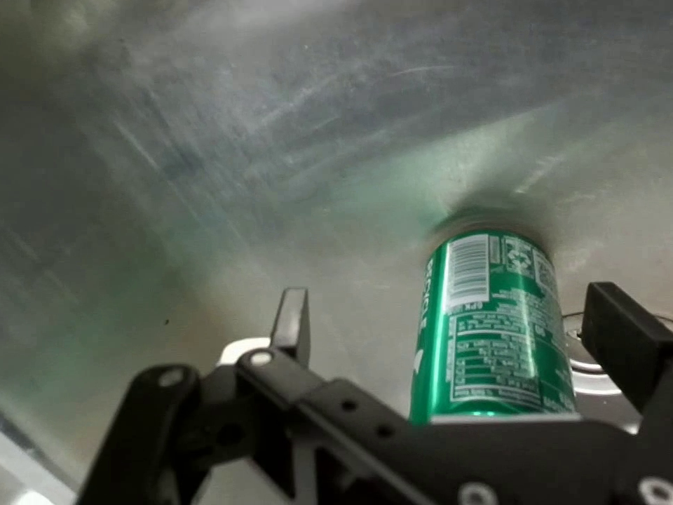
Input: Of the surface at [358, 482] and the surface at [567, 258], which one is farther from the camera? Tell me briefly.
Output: Probably the surface at [567, 258].
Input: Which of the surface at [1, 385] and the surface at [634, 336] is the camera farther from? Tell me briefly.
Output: The surface at [1, 385], by depth.
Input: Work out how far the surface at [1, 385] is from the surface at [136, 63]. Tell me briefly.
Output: Somewhere around 112 millimeters.
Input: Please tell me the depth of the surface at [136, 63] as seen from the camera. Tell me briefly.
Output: It's 180 millimeters away.
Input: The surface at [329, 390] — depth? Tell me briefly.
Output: 97 millimeters, roughly.
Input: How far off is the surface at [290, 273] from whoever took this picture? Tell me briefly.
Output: 243 millimeters.
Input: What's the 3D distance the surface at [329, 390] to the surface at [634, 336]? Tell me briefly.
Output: Roughly 84 millimeters.
